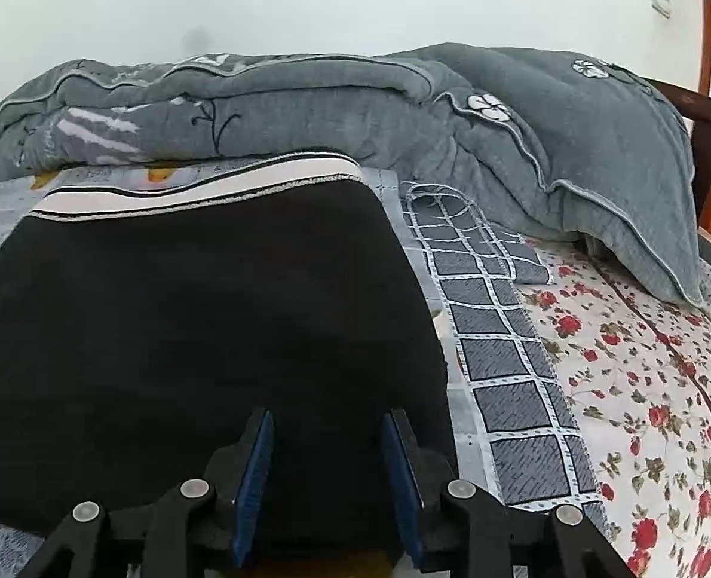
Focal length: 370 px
further back: the surface at (53, 466) or the surface at (480, 452)	the surface at (480, 452)
depth to the surface at (279, 405)	0.118 metres
which farther the surface at (367, 214) vs the surface at (474, 219)	the surface at (474, 219)
the surface at (436, 246) depth (from camera)	0.325 metres
straight-line distance the surface at (474, 219) to the surface at (85, 315)	0.377 metres
the surface at (85, 315) distance to camera	0.145 metres
the surface at (367, 214) to the surface at (279, 405) dist	0.111 metres
3D dist the surface at (480, 452) to the surface at (53, 466)	0.178 metres
